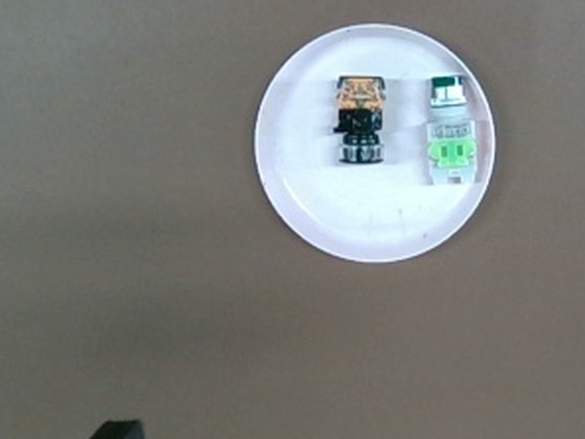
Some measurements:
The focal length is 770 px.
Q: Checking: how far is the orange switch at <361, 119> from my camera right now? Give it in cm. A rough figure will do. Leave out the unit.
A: 57
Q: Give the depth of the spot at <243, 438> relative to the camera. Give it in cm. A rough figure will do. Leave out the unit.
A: 67
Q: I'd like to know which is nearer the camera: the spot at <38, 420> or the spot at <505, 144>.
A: spot at <505, 144>
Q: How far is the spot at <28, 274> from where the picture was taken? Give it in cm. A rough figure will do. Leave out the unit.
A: 67
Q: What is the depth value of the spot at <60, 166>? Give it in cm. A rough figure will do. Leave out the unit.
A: 65
